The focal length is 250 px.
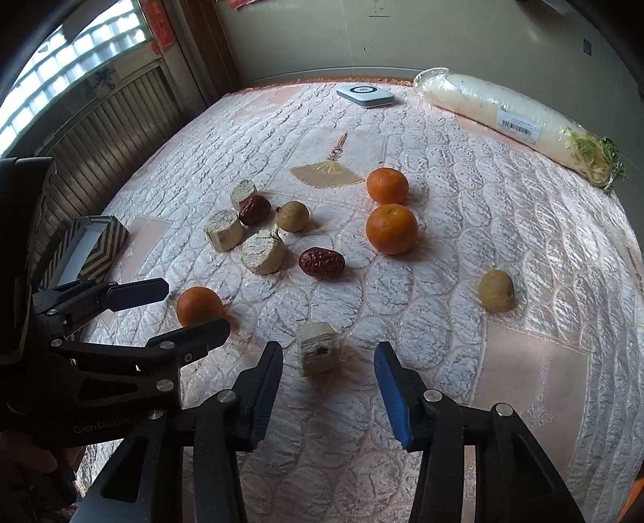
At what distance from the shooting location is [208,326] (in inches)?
5.05

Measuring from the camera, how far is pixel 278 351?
11.3cm

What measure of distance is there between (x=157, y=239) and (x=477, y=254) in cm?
30.0

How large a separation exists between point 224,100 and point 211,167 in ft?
1.239

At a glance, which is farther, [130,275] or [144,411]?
[130,275]

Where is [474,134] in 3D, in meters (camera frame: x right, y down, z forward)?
(0.189, -0.190, 0.225)

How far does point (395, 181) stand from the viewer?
0.545 ft

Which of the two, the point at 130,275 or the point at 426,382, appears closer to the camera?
the point at 426,382

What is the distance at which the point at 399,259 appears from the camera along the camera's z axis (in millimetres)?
162

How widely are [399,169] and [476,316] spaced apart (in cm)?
15.1

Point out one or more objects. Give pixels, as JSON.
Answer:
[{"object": "wooden radiator cover", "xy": [101, 133]}, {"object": "wrapped white radish", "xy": [519, 121]}]

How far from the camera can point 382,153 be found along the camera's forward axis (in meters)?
0.224

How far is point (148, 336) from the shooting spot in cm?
16.6

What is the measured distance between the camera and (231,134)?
1.035ft

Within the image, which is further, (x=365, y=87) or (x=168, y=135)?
(x=168, y=135)

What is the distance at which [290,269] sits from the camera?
0.173 meters

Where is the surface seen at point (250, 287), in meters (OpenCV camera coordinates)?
(-0.052, 0.001, 0.171)

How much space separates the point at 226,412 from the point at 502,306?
0.149 meters
